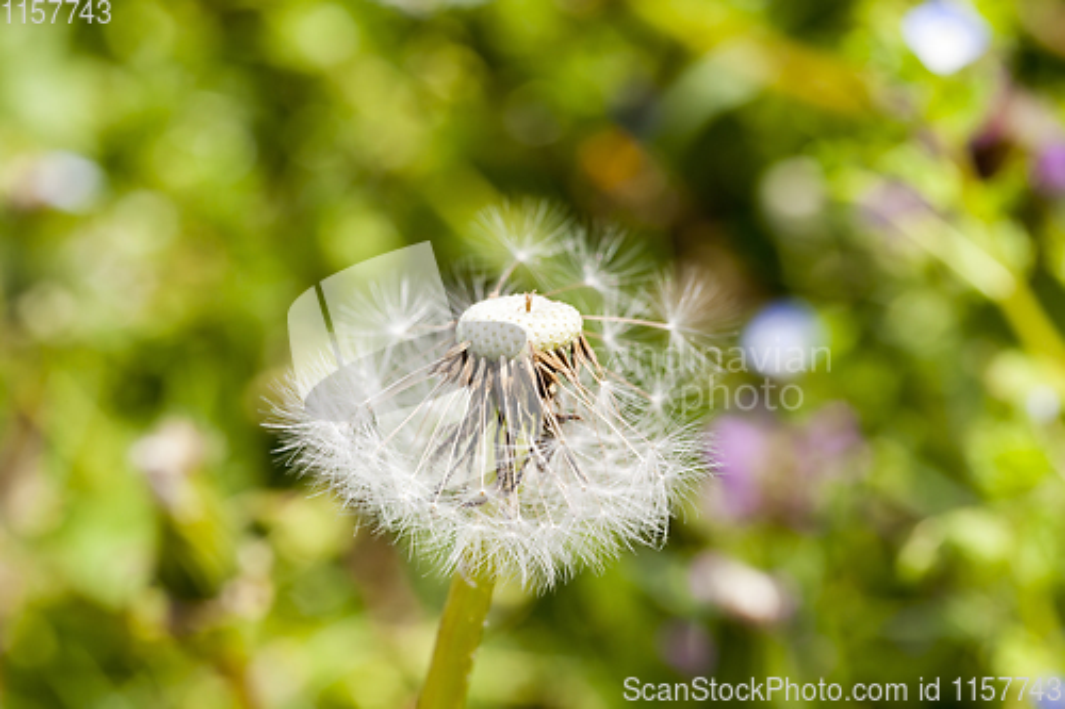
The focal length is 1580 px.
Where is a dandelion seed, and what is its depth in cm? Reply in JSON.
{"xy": [514, 407], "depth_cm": 15.0}
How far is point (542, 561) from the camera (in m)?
0.148
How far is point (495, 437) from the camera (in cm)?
15.1
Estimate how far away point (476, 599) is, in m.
0.149
